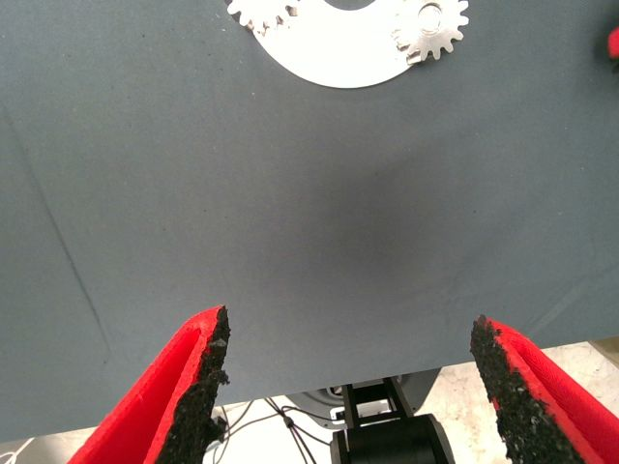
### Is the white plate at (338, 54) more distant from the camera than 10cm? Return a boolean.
True

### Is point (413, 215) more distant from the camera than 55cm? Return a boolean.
False

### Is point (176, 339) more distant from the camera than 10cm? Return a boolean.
False

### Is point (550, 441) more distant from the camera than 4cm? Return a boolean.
True

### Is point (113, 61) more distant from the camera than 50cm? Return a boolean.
False

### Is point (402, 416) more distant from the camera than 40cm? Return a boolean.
True

